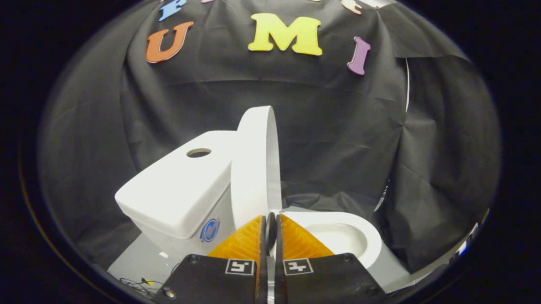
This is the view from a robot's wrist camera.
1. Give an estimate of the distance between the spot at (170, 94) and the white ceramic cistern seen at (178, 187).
About 0.876 m
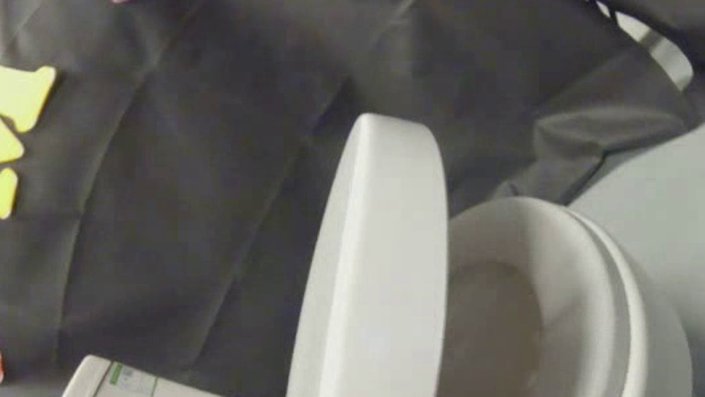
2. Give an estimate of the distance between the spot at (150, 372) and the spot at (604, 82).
About 1.435 m
